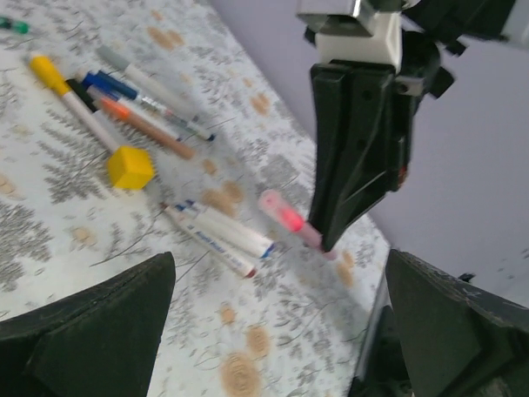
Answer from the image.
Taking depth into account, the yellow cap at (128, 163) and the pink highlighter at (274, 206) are 5.8 inches apart.
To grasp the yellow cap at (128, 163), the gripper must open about 1.4 inches.
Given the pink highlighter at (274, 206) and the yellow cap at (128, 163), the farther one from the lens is the yellow cap.
